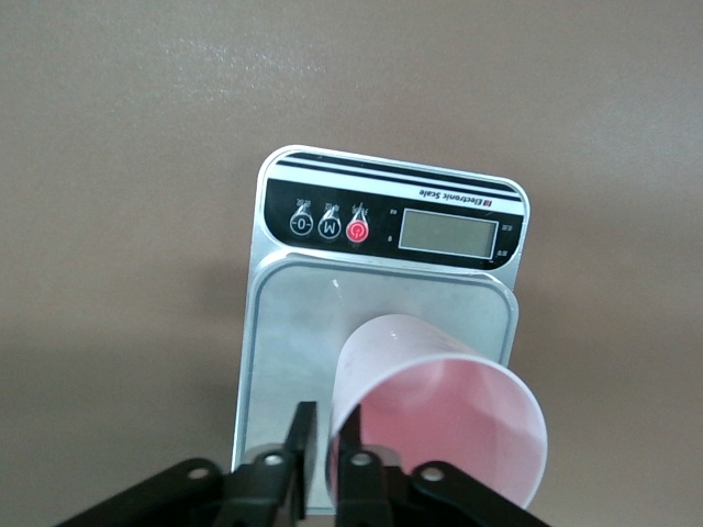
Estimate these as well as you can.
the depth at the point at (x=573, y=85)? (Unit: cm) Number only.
23.7
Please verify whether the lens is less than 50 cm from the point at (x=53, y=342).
Yes
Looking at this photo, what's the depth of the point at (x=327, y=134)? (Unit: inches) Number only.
8.9
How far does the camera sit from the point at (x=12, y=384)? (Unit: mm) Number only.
233
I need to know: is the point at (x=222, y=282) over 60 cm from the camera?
No
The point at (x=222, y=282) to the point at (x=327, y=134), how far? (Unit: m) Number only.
0.099
